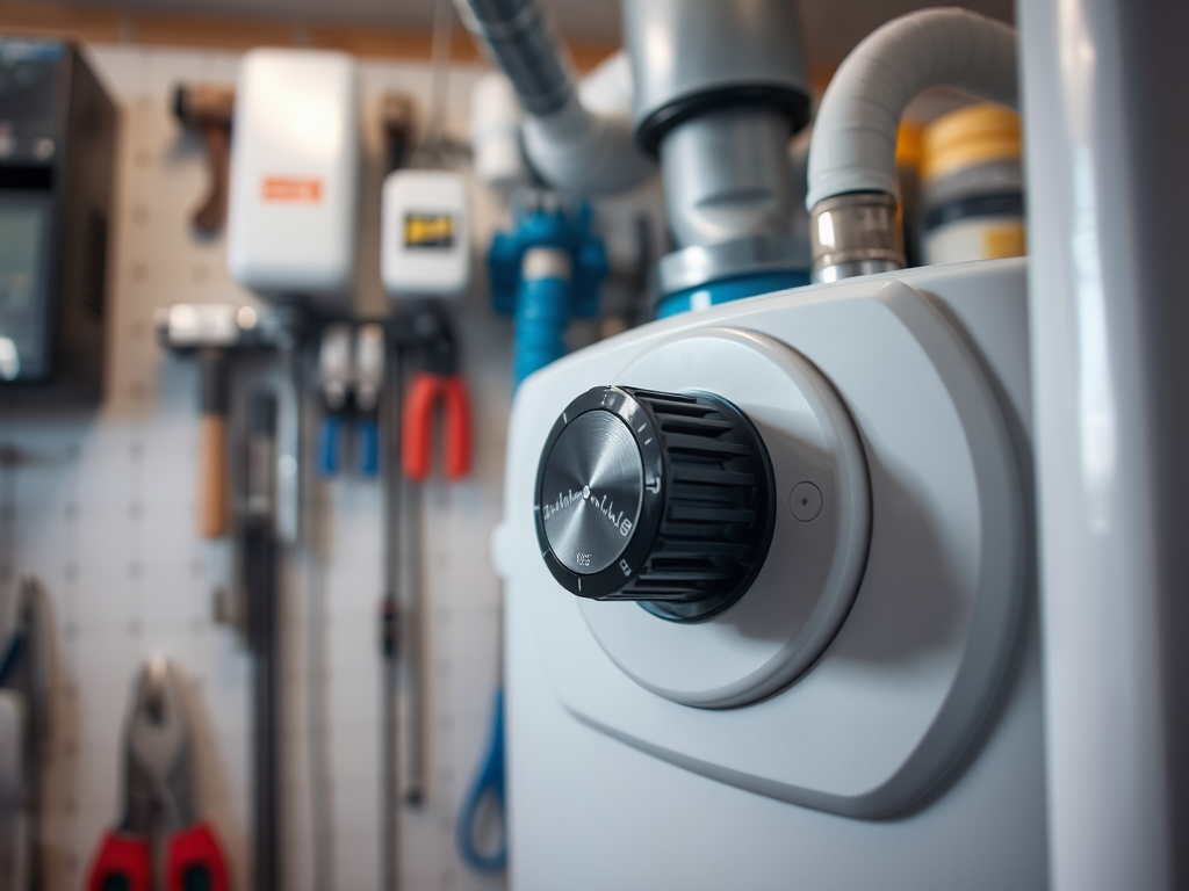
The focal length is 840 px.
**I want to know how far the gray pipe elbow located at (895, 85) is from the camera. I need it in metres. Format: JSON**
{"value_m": 0.320}

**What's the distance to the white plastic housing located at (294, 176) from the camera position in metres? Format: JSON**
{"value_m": 0.632}

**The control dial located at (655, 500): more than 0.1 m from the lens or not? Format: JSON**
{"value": true}

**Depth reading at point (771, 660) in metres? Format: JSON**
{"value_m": 0.259}

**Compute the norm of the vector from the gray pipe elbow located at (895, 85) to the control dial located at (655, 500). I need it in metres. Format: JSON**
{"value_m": 0.198}

